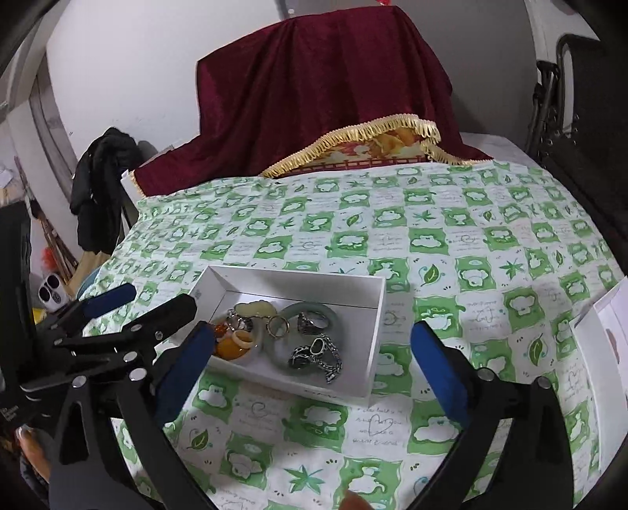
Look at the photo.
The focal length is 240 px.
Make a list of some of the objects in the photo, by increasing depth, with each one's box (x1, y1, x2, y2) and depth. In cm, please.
orange pendant: [216, 337, 250, 361]; 19.7 cm
ring: [298, 311, 330, 335]; 19.9 cm
green jade bangle: [263, 302, 344, 376]; 19.9 cm
ring: [231, 330, 254, 349]; 20.2 cm
white rectangular box: [188, 265, 386, 406]; 20.7 cm
ring: [266, 315, 290, 339]; 21.3 cm
ring: [225, 309, 254, 333]; 21.4 cm
dark red velvet cloth: [135, 6, 487, 195]; 34.1 cm

